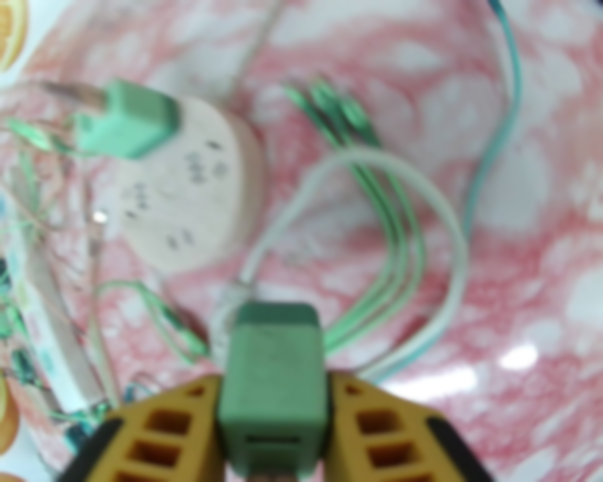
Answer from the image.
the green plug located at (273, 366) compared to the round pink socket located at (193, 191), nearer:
the green plug
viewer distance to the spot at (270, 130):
7 inches
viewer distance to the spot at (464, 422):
6 inches
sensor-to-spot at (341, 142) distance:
7 inches
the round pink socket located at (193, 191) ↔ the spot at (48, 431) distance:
22 inches
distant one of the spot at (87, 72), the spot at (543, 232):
the spot at (87, 72)
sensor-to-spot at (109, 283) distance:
10 inches
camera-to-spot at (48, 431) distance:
15 inches
